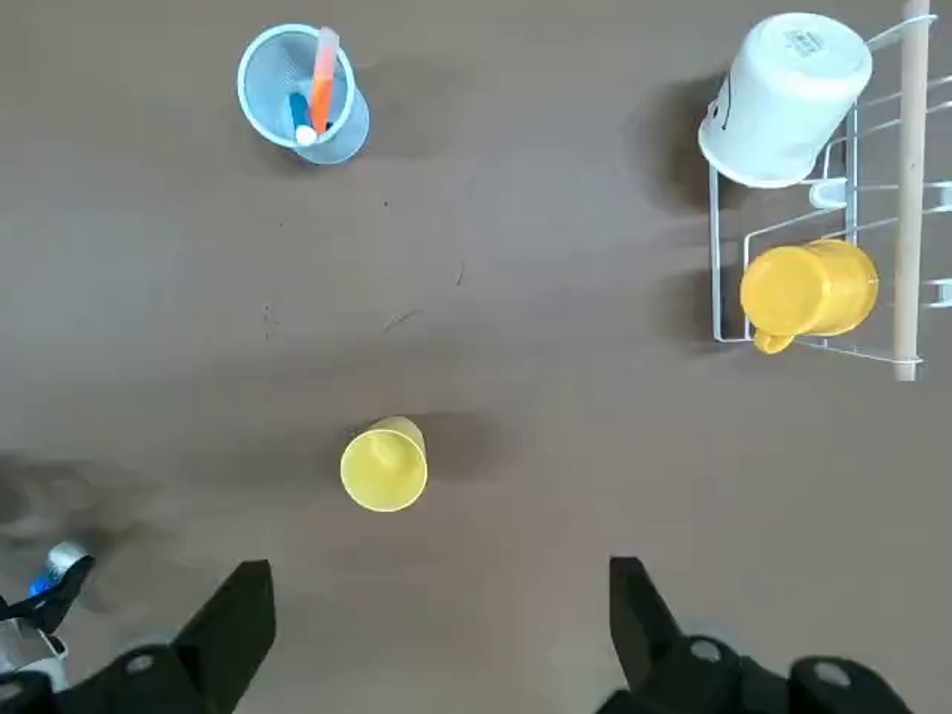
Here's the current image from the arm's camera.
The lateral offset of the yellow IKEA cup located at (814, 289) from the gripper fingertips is 24 centimeters right.
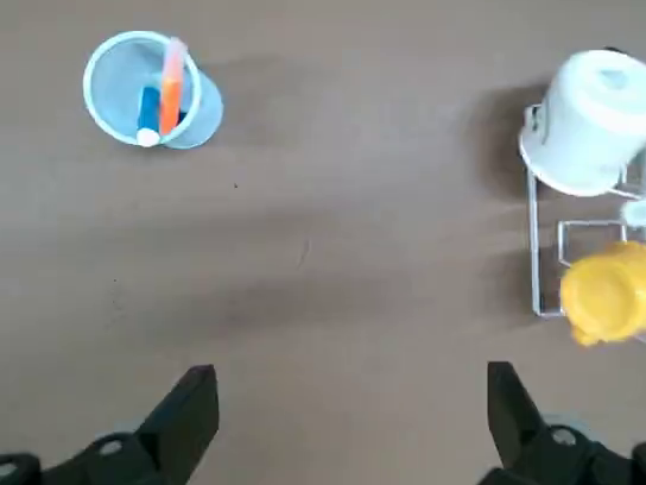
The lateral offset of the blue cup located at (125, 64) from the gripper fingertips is 21 centimeters left.
